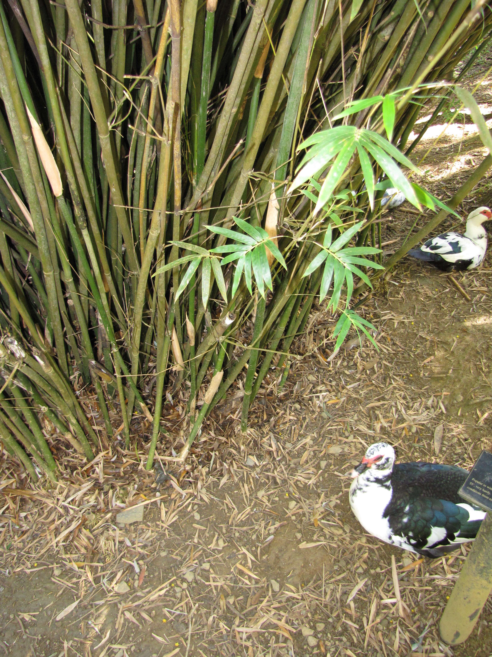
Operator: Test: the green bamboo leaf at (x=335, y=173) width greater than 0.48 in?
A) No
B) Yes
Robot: B) Yes
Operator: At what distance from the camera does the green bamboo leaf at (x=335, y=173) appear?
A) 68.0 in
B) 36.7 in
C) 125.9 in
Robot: B) 36.7 in
